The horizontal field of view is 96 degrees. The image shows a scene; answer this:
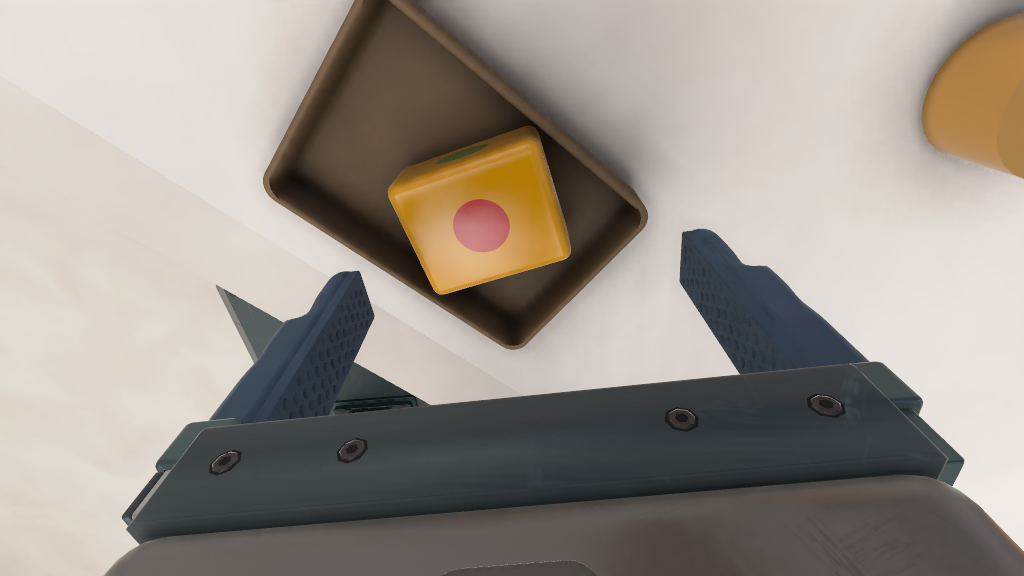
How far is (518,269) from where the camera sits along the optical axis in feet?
0.610

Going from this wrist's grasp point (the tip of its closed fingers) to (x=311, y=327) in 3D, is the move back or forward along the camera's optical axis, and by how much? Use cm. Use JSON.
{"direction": "back", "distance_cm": 3.3}

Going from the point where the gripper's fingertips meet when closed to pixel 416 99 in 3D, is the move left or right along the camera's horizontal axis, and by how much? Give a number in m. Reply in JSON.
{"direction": "left", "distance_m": 0.041}

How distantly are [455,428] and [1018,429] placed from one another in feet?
1.207

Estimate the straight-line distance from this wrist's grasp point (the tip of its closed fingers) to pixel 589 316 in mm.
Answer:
84

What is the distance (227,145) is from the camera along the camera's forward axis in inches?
7.76

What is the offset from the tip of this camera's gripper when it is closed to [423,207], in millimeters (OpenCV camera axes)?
(-36, -26, 10)

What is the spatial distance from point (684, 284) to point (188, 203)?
216mm

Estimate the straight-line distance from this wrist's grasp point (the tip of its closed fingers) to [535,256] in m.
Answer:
0.021

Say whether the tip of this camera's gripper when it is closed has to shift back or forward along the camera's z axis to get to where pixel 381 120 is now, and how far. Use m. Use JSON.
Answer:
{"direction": "forward", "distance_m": 0.024}

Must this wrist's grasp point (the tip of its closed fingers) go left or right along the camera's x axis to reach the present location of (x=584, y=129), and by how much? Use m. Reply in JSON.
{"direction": "right", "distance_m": 0.027}

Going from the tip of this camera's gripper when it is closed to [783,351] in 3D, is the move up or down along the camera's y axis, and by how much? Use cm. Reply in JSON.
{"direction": "down", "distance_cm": 1.8}

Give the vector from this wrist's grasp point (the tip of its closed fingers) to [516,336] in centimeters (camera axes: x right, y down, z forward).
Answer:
(-0.1, 2.8, 5.8)

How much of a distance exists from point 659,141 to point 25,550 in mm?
2673

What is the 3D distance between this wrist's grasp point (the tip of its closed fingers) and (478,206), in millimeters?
32

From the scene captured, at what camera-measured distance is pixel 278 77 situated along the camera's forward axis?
0.183 metres

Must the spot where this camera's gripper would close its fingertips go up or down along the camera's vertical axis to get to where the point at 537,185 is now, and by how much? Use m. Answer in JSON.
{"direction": "up", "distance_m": 0.033}

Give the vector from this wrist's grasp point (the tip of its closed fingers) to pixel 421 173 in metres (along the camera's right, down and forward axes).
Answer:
(-0.037, -0.038, 0.008)

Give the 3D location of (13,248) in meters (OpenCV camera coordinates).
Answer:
(-1.191, -0.094, 1.104)

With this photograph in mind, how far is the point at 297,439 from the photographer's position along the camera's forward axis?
0.075 meters
